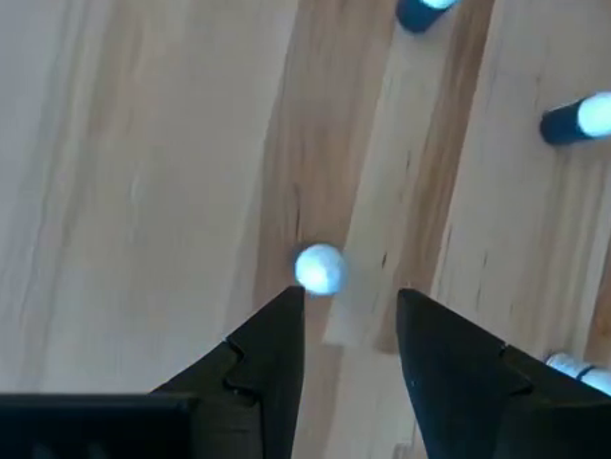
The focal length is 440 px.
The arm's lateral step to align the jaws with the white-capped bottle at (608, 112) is 11 cm to the right.
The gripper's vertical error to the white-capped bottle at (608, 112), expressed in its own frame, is 4 cm up.
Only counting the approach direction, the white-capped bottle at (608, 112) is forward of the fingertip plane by 9 cm.
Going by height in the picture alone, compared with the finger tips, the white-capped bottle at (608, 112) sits higher.
